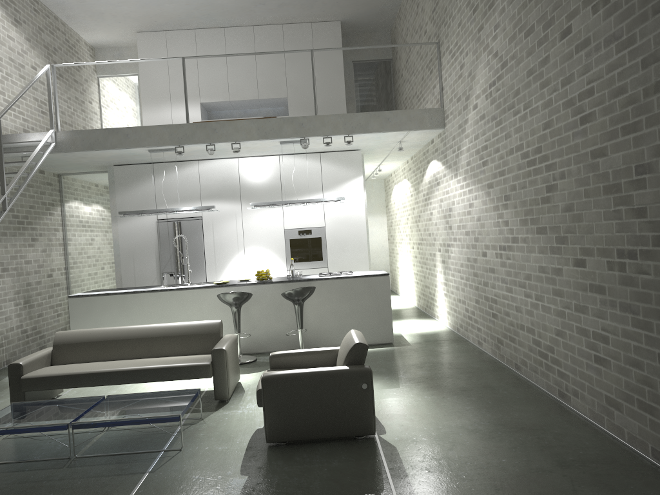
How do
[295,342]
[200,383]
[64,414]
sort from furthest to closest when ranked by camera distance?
[295,342]
[200,383]
[64,414]

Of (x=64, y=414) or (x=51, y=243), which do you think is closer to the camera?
(x=64, y=414)

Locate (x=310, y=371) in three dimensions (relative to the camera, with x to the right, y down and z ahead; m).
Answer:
(-0.15, 0.93, 4.28)

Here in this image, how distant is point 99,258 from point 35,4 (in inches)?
177

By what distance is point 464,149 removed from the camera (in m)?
7.36

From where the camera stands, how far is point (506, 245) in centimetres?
598

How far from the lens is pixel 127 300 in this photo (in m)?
7.80

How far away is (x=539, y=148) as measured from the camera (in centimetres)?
497

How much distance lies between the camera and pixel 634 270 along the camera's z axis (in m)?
3.62

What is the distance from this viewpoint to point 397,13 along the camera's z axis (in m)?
11.6

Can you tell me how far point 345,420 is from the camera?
4.25m

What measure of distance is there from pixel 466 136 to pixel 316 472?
4.86m

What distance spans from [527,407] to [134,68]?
1107 cm

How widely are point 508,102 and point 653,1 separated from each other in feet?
7.87

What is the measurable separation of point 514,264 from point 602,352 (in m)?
1.80

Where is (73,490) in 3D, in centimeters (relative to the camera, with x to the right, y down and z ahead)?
(-167, 158, 372)

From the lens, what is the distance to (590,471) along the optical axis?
3482 mm

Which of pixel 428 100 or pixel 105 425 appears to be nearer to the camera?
pixel 105 425

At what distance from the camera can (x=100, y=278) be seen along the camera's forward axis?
10309 millimetres

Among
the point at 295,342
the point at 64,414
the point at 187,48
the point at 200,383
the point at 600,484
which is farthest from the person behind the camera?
the point at 187,48

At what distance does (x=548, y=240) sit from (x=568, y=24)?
173 centimetres

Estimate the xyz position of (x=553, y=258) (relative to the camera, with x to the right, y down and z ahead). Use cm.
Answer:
(189, 10, 484)

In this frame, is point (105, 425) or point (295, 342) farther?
point (295, 342)
